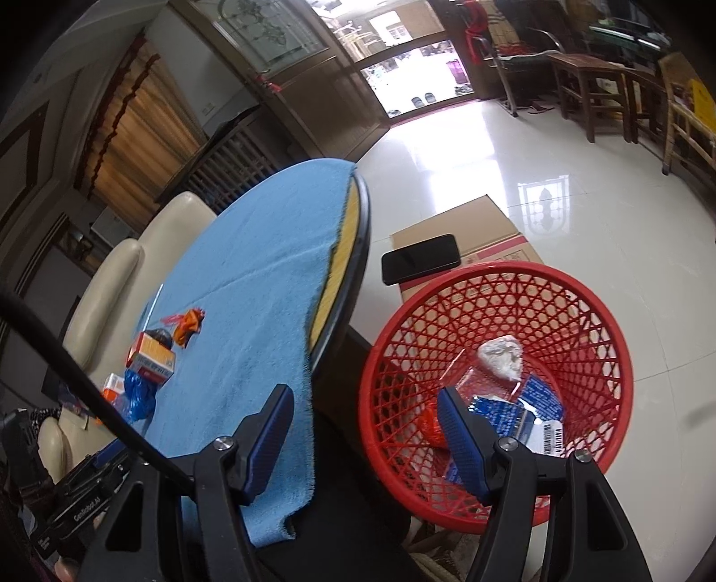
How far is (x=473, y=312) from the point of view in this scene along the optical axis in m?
0.292

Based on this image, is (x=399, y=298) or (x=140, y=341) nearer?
(x=140, y=341)

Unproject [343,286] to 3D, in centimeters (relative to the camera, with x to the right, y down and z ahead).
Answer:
(-1.8, -2.8, 26.4)

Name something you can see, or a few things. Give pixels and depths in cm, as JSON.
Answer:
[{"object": "cardboard box", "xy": [483, 228], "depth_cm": 44.4}, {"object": "white paper wad", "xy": [501, 356], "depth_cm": 29.3}, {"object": "black phone", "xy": [421, 258], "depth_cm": 47.1}, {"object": "basket", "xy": [595, 327], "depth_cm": 17.8}]

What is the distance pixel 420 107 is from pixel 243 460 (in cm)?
289.0

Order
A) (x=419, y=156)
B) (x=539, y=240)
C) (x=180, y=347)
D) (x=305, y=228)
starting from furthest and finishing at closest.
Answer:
(x=419, y=156), (x=539, y=240), (x=180, y=347), (x=305, y=228)

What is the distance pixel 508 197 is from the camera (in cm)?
102.6

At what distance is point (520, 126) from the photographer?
1.257m

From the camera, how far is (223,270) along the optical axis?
18.48 inches

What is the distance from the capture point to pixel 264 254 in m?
0.400

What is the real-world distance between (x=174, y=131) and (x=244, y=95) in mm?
969

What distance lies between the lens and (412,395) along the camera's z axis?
0.957 ft

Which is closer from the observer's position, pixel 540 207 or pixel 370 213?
pixel 370 213

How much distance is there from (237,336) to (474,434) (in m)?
0.305

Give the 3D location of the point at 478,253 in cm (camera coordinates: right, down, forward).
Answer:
(19.6, -10.5, 42.8)

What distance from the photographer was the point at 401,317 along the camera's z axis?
0.271m

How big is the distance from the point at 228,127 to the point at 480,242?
212.5cm

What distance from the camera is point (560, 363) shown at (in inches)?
9.95
